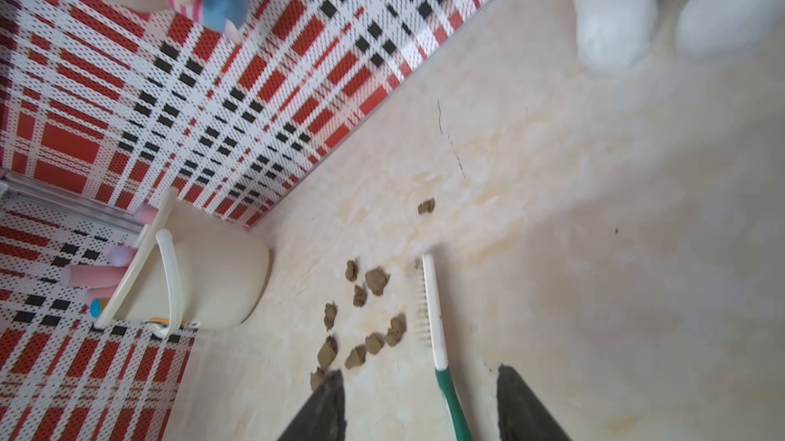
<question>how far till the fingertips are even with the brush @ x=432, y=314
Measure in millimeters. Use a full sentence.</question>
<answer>Only counting the approach direction, the brush @ x=432, y=314 is forward of the fingertip plane by 130 mm.</answer>
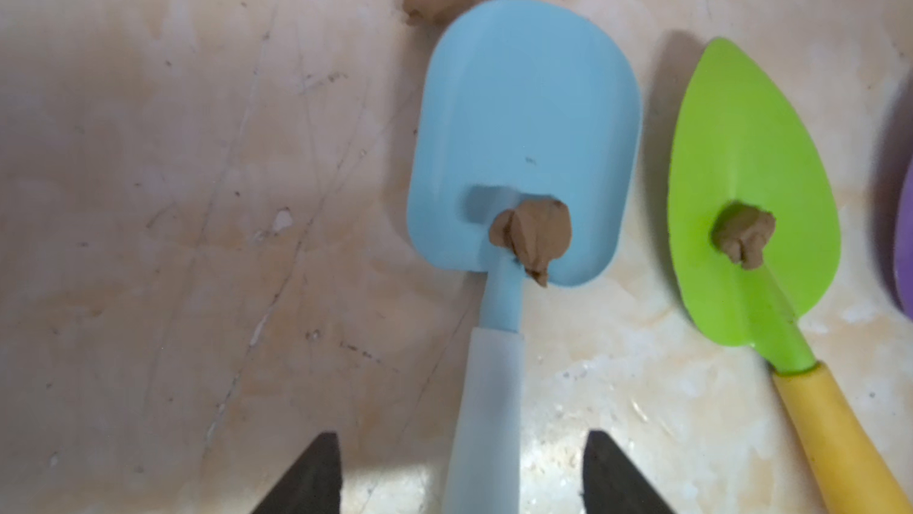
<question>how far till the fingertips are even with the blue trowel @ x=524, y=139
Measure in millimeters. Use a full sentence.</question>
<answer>Only counting the approach direction, the blue trowel @ x=524, y=139 is forward of the fingertip plane by 73 mm.</answer>
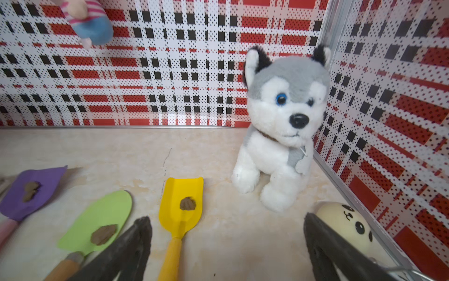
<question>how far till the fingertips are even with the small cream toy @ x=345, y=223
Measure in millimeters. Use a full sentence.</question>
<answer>Only counting the approach direction, the small cream toy @ x=345, y=223 is forward of the fingertip plane by 83 mm.</answer>
